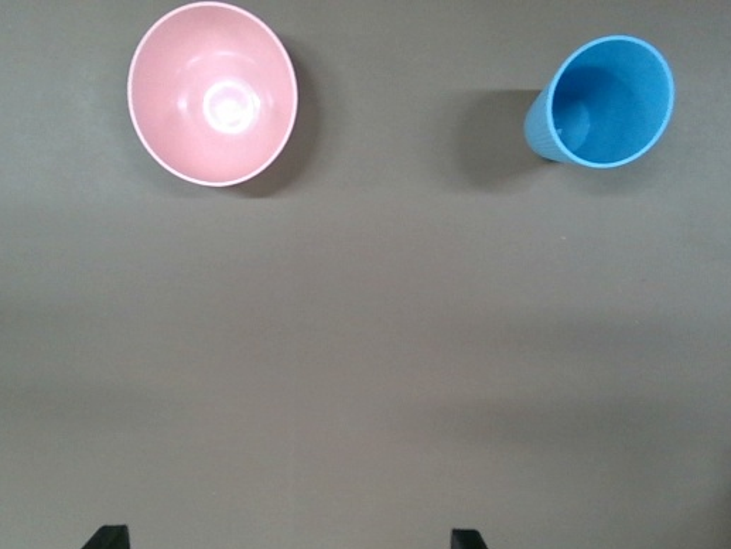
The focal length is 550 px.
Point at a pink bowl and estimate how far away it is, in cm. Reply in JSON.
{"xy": [212, 81], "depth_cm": 46.5}
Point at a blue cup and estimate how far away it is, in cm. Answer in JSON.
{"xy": [603, 112], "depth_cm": 43.7}
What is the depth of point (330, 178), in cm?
49.0
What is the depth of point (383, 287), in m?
0.510
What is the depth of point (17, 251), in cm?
52.4
